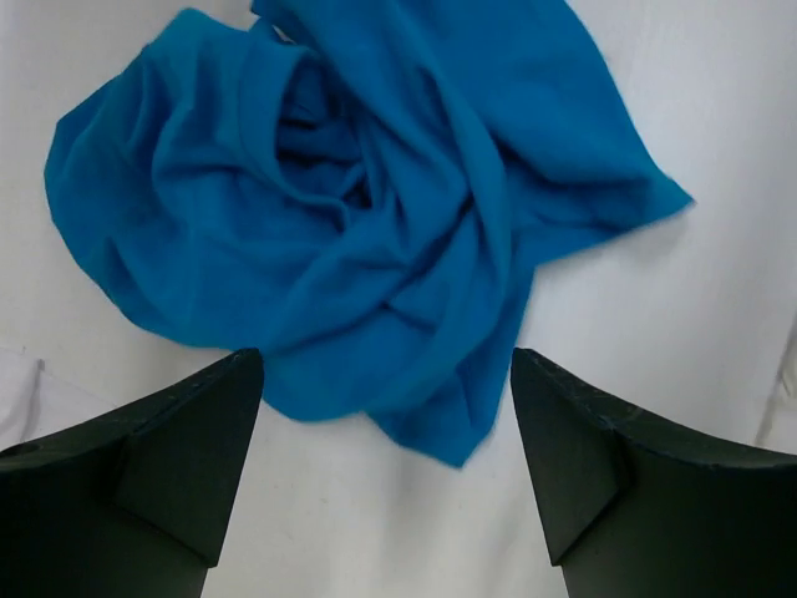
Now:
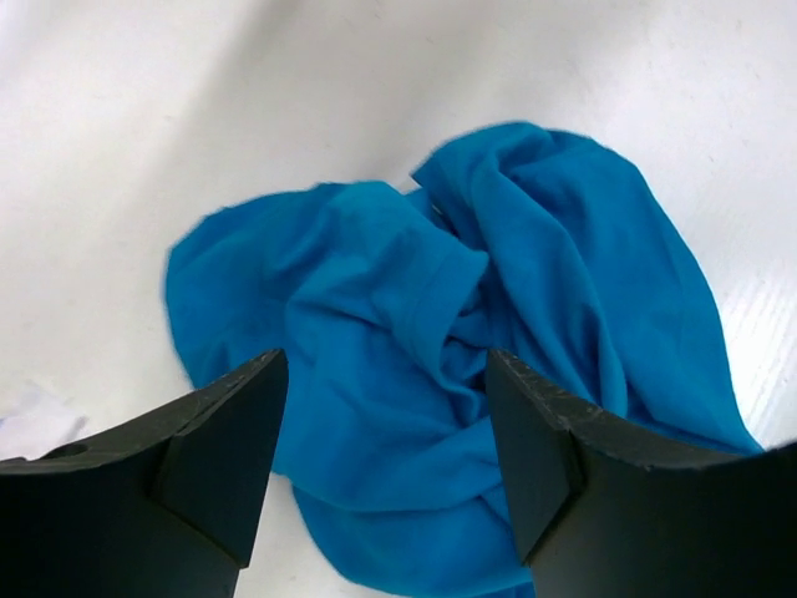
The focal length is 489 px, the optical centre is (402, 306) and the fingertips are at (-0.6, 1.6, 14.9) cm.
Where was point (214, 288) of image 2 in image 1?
[88, 191]
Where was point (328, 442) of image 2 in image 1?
[222, 294]
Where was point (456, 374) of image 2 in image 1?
[329, 191]
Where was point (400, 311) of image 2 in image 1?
[233, 135]
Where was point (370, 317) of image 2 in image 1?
[222, 160]
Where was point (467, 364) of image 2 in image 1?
[341, 178]
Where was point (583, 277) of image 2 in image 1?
[409, 36]
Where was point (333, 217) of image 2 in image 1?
[153, 69]
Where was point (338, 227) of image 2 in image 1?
[161, 78]
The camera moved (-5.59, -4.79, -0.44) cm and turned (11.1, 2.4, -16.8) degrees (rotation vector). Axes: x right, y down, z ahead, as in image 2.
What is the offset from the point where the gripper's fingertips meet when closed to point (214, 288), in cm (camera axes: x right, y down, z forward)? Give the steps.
Match in image 1: (88, 191)
Lens distortion: small
Without the rotation = (88, 191) rotated by (-11.1, -2.4, 16.8) degrees = (106, 198)
Disparity in x = 106 − 214 = -108 px
Pixels from centre = 106 − 402 = -296 px
Depth = (focal length × move right − pixels from centre × move ahead) / disparity = (489 × (-5.59) − (-296) × (-0.44)) / (-108) = (-2733.51 − 130.24) / (-108) = -2863.75 / (-108) = 26.5 cm
Right of the camera = (x − centre x) × depth / focal length = (214 − 402) × 26.5 / 489 = -10.2 cm
Down from the camera = (y − centre y) × depth / focal length = (288 − 306) × 26.5 / 489 = -1.0 cm
From the fingertips = (right, down, depth) − fingertips = (-10.2, -1.0, 26.5) − (-0.6, 1.6, 14.9) = (-9.6, -2.6, 11.6) cm
If I closed now, would that point be between the fingertips? no
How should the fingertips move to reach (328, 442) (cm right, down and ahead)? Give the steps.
Match in image 1: (222, 294)
Lens distortion: small
Without the rotation = (222, 294) rotated by (-11.1, -2.4, 16.8) degrees = (195, 333)
Disparity in x = 195 − 328 = -133 px
Pixels from centre = 195 − 402 = -207 px
Depth = (focal length × move right − pixels from centre × move ahead) / disparity = (489 × (-5.59) − (-207) × (-0.44)) / (-133) = (-2733.51 − 91.08) / (-133) = -2824.59 / (-133) = 21.2 cm
Right of the camera = (x − centre x) × depth / focal length = (328 − 402) × 21.2 / 489 = -3.2 cm
Down from the camera = (y − centre y) × depth / focal length = (442 − 306) × 21.2 / 489 = 5.9 cm
From the fingertips = (right, down, depth) − fingertips = (-3.2, 5.9, 21.2) − (-0.6, 1.6, 14.9) = (-2.6, 4.3, 6.3) cm
If I closed now, would that point be between the fingertips? no
